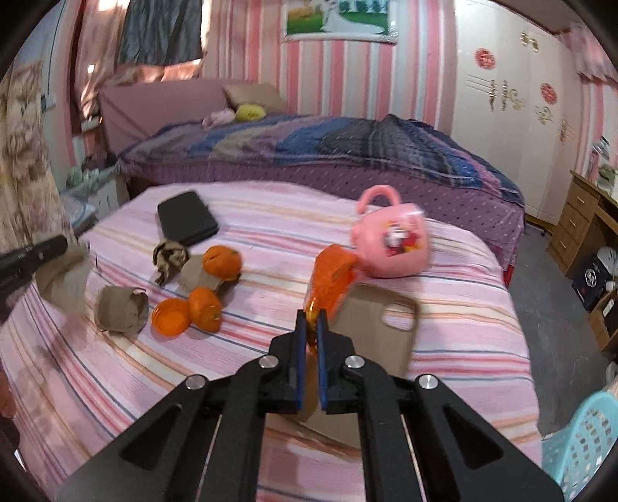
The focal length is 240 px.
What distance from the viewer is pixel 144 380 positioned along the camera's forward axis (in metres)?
0.140

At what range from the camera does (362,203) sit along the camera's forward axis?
0.257 m

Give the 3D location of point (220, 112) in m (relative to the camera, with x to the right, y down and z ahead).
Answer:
(-0.681, -1.080, 1.500)

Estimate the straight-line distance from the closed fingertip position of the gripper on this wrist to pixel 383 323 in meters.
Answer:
0.099

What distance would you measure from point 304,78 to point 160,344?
291.8cm

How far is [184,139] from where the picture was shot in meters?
1.081

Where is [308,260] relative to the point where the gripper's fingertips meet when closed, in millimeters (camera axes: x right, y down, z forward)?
(-3, -29, 142)

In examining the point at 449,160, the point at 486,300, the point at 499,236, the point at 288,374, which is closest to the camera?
the point at 288,374

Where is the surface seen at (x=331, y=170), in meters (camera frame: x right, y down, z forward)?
(0.075, -0.277, 0.762)

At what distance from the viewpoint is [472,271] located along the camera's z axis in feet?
0.806

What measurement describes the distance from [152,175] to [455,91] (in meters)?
2.289

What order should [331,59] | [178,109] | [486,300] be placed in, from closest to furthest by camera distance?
[486,300], [178,109], [331,59]

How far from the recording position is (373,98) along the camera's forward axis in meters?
2.130

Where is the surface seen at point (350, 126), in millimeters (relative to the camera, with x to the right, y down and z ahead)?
(240, -746, 1247)

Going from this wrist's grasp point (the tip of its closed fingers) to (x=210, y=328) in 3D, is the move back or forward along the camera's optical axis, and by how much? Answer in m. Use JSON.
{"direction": "forward", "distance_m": 0.057}

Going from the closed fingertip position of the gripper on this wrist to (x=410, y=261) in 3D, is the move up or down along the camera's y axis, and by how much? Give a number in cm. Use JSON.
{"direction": "up", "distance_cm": 2.9}

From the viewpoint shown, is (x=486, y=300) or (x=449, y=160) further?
(x=449, y=160)

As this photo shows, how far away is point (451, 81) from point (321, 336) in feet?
8.832

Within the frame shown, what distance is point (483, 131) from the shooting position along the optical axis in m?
1.448

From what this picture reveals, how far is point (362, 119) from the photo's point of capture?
1835 mm

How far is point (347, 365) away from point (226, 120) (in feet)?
6.217

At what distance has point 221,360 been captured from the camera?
0.168 metres

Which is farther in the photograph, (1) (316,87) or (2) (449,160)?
(1) (316,87)

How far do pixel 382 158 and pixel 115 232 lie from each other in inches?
30.24

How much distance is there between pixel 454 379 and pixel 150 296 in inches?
11.96

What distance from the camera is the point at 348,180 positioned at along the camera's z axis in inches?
29.92

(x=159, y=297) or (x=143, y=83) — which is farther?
(x=143, y=83)
